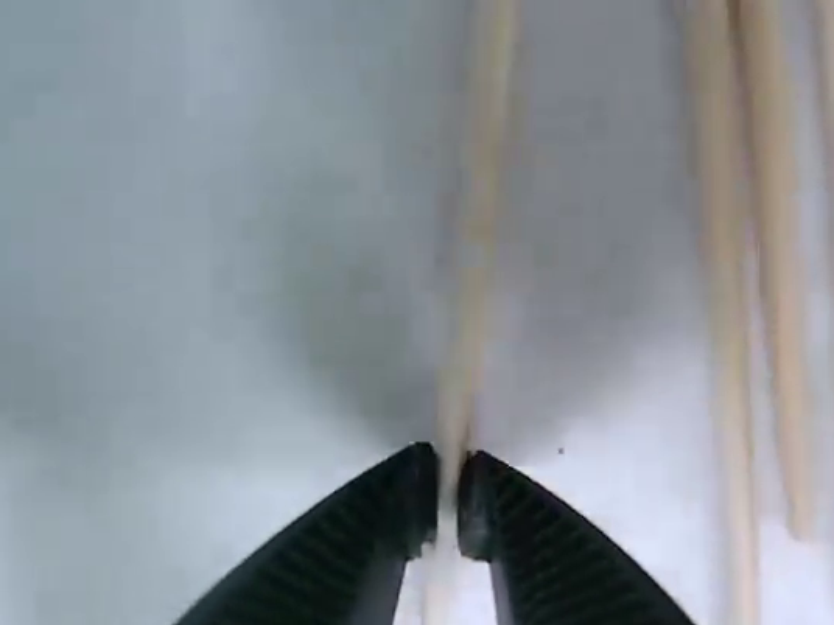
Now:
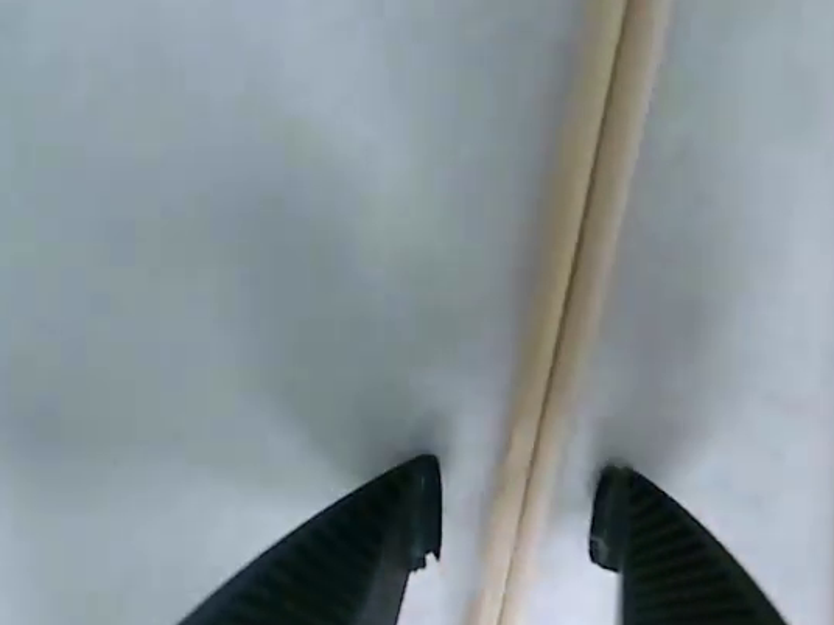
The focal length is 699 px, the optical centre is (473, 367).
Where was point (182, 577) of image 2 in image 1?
[104, 476]
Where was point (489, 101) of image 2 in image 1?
out of view
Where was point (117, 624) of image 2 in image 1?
[47, 526]
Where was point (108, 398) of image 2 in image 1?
[4, 295]
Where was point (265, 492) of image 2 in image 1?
[173, 384]
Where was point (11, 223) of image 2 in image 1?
out of view
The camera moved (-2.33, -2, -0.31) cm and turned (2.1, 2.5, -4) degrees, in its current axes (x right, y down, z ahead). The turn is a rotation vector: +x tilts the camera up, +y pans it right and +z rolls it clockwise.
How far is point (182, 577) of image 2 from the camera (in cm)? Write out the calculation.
Match in image 1: (104, 476)
Lens distortion: small
With the camera's turn undone = (104, 476) rotated by (-2.1, -2.5, 4) degrees = (54, 477)
Disparity in x = 54 - 182 = -128 px
Pixels from centre = 54 - 473 = -419 px
Depth = (focal length * move right - pixels from centre * move ahead) / disparity = (699 * (-2.33) - (-419) * (-0.31)) / (-128) = (-1628.67 - 129.89) / (-128) = -1758.56 / (-128) = 13.7 cm
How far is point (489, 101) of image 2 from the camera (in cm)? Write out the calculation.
Match in image 1: out of view, so can't triangulate
Depth: about 11.6 cm
